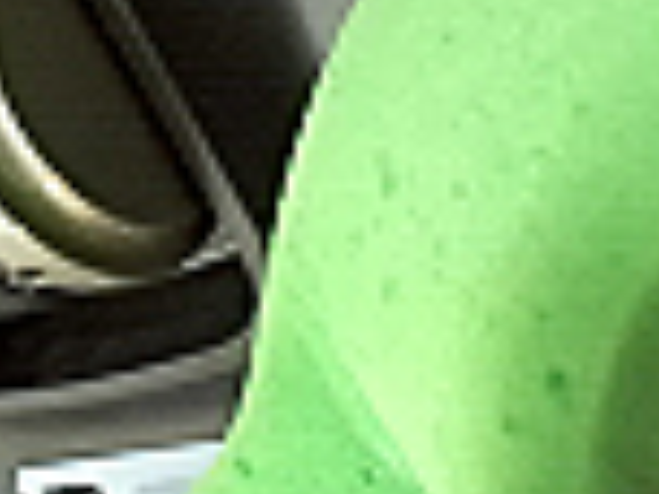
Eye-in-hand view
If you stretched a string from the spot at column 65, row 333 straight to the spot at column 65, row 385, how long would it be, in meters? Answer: 0.044
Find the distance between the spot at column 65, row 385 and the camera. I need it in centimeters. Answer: 30.9
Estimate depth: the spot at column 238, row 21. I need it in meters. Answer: 0.236
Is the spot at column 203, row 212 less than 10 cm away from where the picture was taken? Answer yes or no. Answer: no
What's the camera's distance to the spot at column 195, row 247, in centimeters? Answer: 24.6
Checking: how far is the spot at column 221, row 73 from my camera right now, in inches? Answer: 9.2
